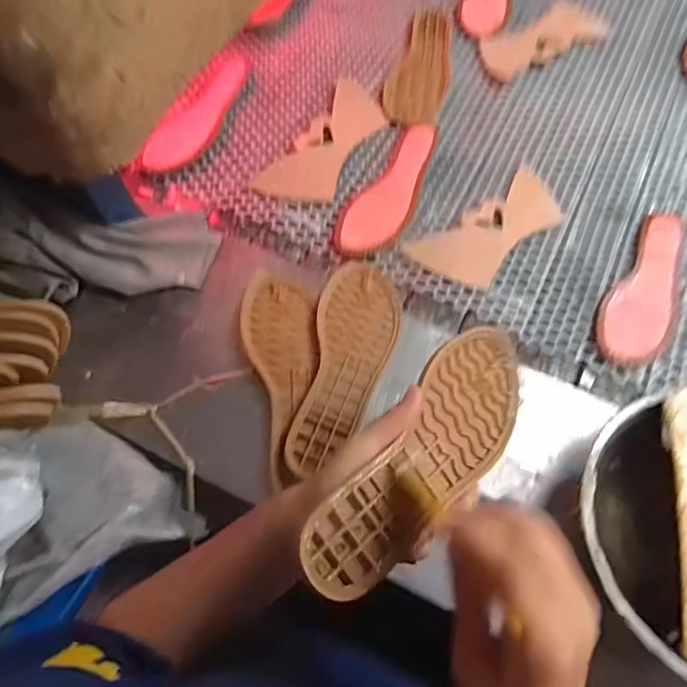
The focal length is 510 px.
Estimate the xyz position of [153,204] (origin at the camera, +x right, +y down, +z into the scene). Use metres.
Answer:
(-0.232, -0.170, 0.625)

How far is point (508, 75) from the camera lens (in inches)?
28.06

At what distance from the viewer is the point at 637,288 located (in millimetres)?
565

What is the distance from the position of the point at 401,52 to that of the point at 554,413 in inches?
22.02

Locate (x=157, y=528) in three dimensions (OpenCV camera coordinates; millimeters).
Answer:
(-161, 159, 442)

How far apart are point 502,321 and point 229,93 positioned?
49.6cm

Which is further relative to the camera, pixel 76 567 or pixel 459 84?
pixel 459 84

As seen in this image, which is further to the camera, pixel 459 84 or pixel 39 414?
pixel 459 84

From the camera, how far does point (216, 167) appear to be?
0.641 meters

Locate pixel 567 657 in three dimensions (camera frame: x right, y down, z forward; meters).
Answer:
(0.098, 0.136, 0.218)

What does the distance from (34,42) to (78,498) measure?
1.151 ft

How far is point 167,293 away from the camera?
54.1 cm

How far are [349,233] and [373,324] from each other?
14.1cm

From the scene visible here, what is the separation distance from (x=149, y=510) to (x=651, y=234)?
61.8cm

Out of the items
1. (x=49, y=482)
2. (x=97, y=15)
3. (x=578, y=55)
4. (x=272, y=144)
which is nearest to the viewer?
(x=97, y=15)

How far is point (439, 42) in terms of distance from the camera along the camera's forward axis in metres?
0.734

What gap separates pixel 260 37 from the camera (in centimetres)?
73.9

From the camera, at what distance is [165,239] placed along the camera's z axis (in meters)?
0.541

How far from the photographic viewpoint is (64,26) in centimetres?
37.5

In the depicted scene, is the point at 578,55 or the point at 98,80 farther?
the point at 578,55

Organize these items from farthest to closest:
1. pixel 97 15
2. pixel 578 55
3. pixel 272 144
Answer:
1. pixel 578 55
2. pixel 272 144
3. pixel 97 15

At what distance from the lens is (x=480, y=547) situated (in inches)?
9.20

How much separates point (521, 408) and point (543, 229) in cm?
24.1
